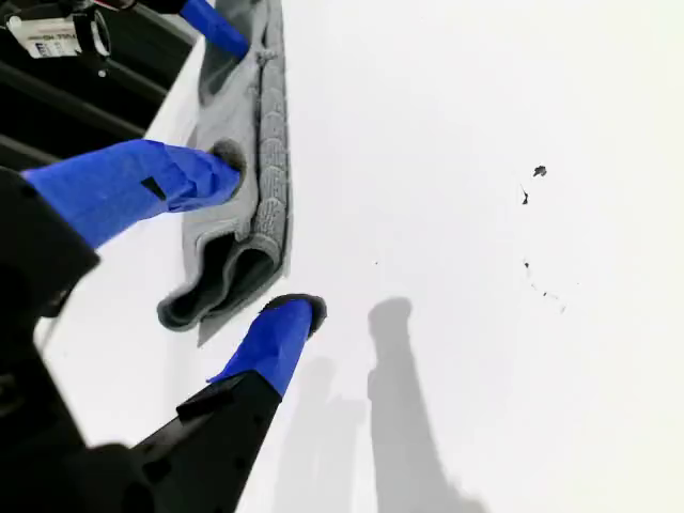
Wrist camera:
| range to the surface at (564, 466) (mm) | 107 |
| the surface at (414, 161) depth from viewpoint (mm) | 185 |
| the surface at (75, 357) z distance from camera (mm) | 490 |
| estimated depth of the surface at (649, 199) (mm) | 111 |
